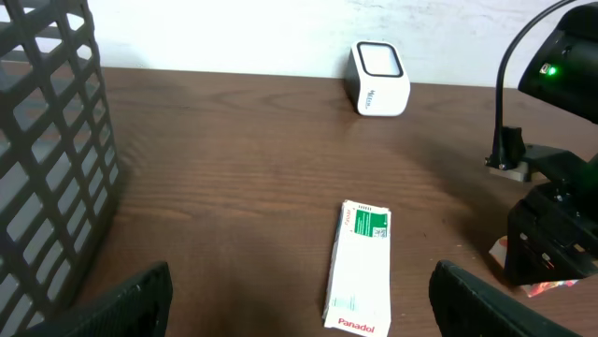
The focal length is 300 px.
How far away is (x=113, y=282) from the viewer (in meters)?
0.26

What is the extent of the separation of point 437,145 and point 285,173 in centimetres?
25.8

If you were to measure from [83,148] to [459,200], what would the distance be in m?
0.41

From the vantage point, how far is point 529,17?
579 mm

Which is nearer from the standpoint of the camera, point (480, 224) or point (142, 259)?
point (142, 259)

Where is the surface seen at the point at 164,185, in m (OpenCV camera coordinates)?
(-0.157, 0.019, 0.348)

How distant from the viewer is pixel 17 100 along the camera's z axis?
151 millimetres

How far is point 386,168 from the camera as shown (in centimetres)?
42.3

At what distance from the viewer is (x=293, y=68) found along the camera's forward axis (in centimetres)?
59.4

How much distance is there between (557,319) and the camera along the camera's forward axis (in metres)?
0.29

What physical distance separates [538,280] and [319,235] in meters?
0.20

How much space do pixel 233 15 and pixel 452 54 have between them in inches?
17.17

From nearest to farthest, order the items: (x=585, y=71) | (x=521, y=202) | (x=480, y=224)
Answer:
1. (x=585, y=71)
2. (x=521, y=202)
3. (x=480, y=224)

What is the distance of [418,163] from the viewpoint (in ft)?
1.44

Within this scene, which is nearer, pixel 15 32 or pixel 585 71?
pixel 15 32

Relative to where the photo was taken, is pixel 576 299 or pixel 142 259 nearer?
pixel 142 259

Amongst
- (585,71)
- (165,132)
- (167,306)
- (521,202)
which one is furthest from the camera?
(165,132)

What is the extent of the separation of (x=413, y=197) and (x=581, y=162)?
0.555 ft

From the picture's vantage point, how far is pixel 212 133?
0.43 meters

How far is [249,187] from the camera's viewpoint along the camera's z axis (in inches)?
14.33

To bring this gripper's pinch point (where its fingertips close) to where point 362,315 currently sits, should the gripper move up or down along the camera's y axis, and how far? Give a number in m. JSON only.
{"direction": "down", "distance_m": 0.085}

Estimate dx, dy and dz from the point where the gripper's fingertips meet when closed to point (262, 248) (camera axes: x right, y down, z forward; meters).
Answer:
(-0.038, 0.045, 0.209)

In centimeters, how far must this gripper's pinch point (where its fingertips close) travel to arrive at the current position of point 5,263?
16.3

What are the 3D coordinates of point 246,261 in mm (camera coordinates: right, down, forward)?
(-53, 88, 291)

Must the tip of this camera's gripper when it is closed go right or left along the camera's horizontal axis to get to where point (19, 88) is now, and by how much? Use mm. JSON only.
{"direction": "left", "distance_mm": 141}

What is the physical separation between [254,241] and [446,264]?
243mm

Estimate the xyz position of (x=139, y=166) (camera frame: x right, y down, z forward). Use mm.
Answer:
(-197, -4, 367)
